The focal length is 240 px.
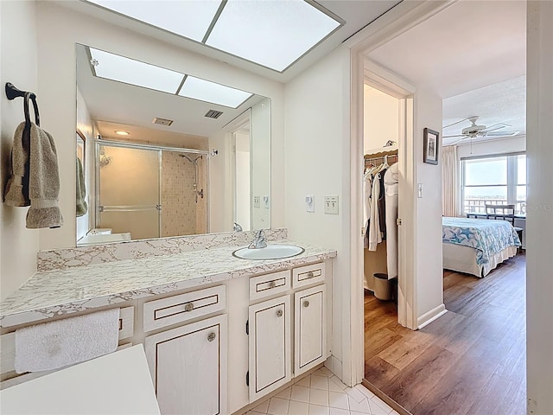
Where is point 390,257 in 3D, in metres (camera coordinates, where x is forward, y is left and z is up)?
(2.37, -1.13, -0.49)

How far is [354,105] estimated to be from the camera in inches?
59.7

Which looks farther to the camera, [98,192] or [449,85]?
[449,85]

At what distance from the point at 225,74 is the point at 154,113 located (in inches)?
22.9

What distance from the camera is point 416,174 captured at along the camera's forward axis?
2152 mm

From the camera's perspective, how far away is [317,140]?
1756 mm

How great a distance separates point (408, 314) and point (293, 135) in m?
1.90

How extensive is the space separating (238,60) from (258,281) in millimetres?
1514

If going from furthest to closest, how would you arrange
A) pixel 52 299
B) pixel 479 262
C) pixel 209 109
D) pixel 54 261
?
1. pixel 479 262
2. pixel 209 109
3. pixel 54 261
4. pixel 52 299

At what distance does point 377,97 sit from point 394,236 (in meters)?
1.56

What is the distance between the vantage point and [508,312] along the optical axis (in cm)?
241

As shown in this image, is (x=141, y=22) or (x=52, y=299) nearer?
(x=52, y=299)

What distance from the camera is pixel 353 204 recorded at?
1535 millimetres

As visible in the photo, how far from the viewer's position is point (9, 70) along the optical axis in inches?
36.6

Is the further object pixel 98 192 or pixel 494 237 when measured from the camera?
pixel 494 237

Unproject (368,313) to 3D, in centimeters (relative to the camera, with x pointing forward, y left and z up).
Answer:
(244, -94, -108)

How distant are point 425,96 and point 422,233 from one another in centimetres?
128

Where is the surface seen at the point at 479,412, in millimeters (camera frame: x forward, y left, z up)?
(1315, -1121, -1131)

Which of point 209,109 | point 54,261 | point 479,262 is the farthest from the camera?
point 479,262

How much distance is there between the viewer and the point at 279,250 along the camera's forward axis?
1790 mm

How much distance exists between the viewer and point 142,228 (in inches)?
60.2

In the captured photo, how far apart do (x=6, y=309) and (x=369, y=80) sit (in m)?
2.39

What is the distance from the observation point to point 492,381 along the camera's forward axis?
153 centimetres
